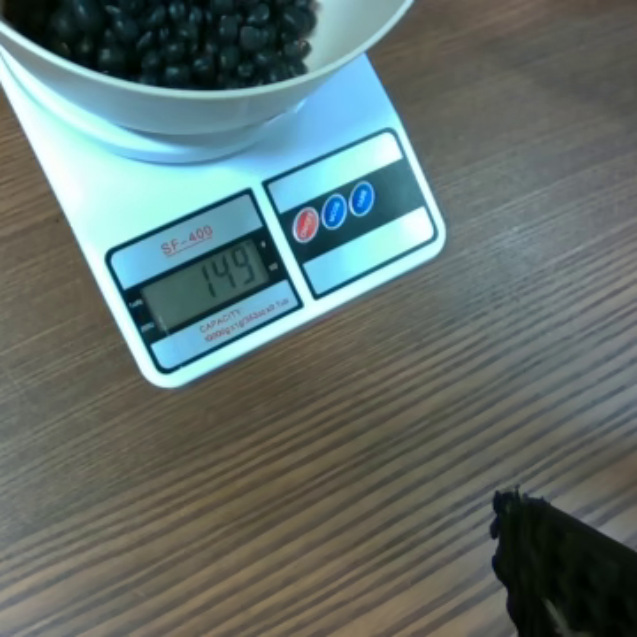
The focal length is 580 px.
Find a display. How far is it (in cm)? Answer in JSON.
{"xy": [227, 275], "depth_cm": 24.2}
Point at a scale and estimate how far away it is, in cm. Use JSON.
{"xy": [246, 227], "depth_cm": 24.3}
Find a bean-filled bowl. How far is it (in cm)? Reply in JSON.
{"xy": [179, 68], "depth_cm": 20.6}
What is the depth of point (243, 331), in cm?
24.2
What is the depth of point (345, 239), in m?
0.253
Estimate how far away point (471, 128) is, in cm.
29.1
